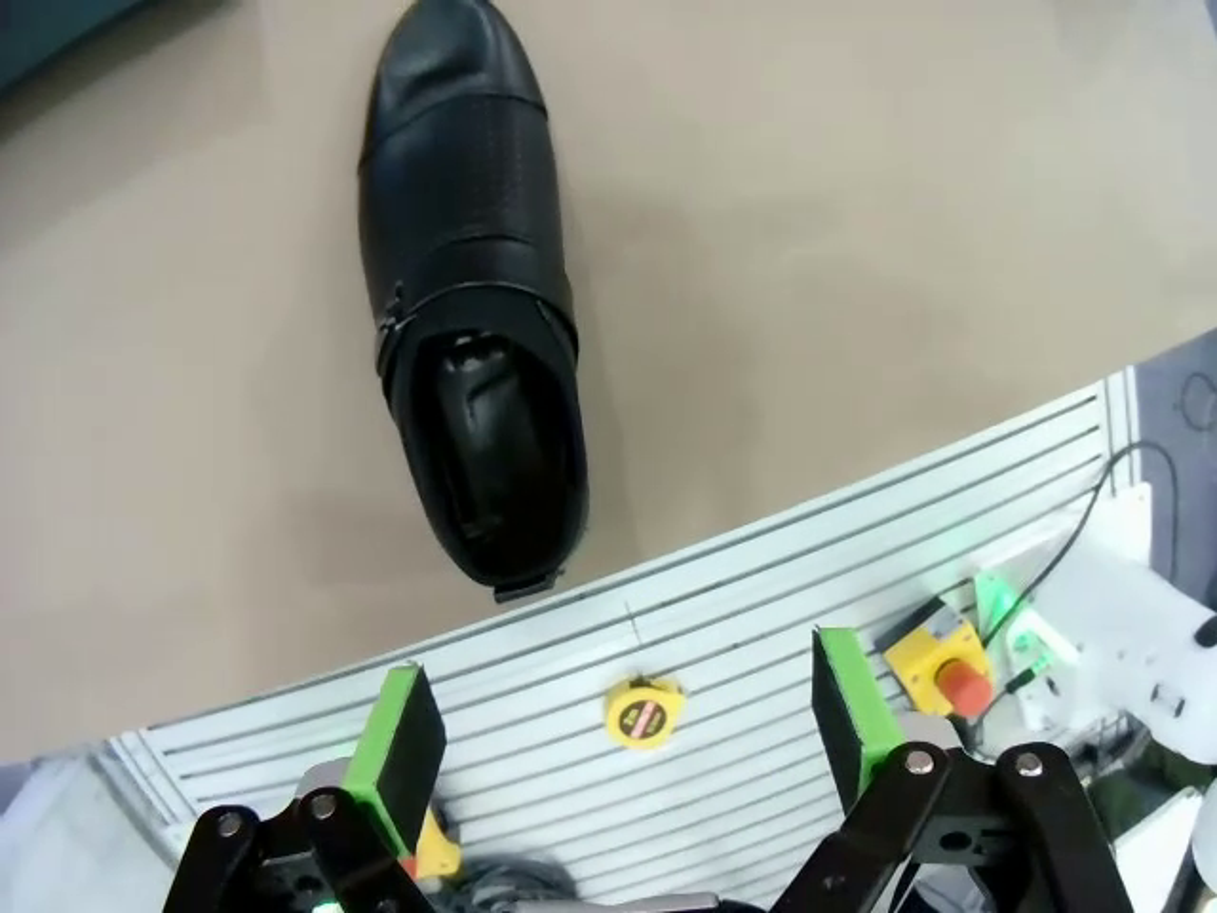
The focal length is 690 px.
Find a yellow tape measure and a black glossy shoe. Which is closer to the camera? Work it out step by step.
Yellow tape measure: pixel (643, 704), depth ≈ 53.2 cm
Black glossy shoe: pixel (459, 179), depth ≈ 25.3 cm
Compare the depths: 25.3 < 53.2
Answer: black glossy shoe
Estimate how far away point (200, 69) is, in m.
0.268
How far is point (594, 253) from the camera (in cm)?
32.3
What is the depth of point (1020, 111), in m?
0.324
